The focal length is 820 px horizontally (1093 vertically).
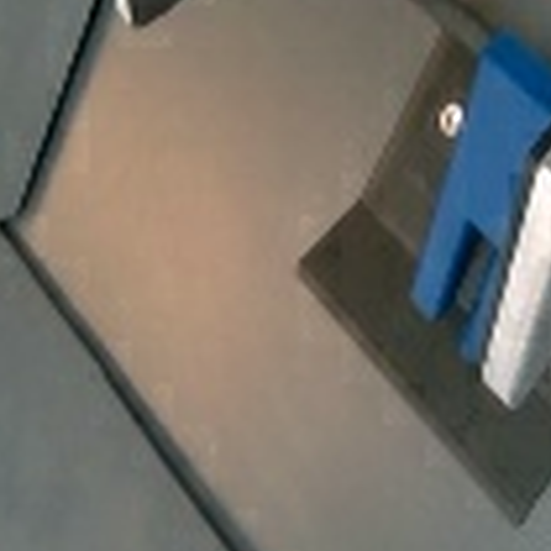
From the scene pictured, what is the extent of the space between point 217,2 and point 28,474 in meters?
0.206

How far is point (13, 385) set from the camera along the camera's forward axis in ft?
1.462

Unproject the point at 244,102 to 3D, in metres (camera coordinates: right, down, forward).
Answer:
(-0.015, -0.063, 0.400)

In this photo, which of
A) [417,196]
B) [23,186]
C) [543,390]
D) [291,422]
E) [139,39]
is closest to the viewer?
[543,390]

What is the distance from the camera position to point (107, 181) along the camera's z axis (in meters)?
0.448

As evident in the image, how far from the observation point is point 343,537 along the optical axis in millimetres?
385

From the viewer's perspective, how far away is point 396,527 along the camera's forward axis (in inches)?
14.61

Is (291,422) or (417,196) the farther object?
(291,422)

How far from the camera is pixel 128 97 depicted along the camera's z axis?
0.437m

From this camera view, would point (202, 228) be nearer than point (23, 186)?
Yes

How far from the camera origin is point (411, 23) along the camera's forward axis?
0.355 meters

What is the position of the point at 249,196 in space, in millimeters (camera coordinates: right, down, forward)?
(-13, -29, 402)

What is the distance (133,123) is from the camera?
43.6 centimetres

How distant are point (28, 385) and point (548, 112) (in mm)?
303

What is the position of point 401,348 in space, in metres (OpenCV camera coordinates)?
(0.051, 0.022, 0.332)

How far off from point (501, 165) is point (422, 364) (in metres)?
0.079

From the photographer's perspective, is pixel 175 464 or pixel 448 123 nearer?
pixel 448 123

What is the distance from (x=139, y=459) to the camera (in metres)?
0.428

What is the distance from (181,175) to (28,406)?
0.126 meters

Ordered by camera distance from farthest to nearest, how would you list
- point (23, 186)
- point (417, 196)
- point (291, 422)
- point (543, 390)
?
1. point (23, 186)
2. point (291, 422)
3. point (417, 196)
4. point (543, 390)

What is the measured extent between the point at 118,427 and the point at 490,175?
0.775ft

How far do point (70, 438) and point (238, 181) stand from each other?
137mm

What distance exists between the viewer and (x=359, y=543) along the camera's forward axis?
15.01 inches
